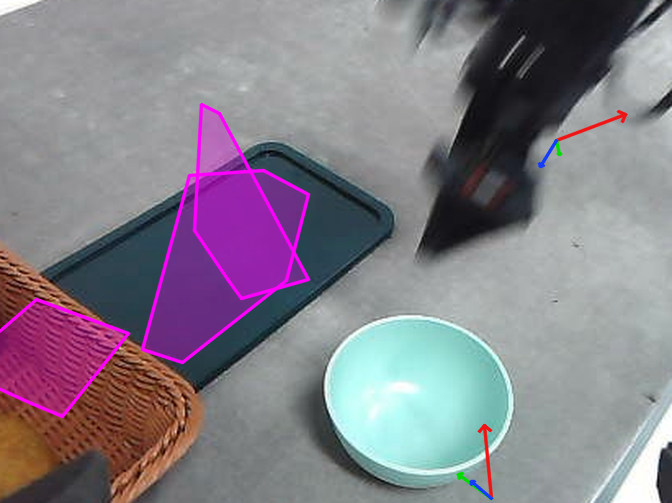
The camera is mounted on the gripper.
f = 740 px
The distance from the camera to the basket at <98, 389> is 0.48 metres.
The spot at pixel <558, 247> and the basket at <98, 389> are 0.39 metres apart.
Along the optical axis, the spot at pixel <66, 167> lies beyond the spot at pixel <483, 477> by 0.21 metres.
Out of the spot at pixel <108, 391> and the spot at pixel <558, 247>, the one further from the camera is the spot at pixel <558, 247>.
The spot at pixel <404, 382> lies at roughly 0.52 metres from the camera.
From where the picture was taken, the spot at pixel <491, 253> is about 0.64 metres away.
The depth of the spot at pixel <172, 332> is 0.56 metres.
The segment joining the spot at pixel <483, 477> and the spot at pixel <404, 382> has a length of 0.08 metres.
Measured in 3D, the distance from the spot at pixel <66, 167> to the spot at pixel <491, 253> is 0.39 metres.
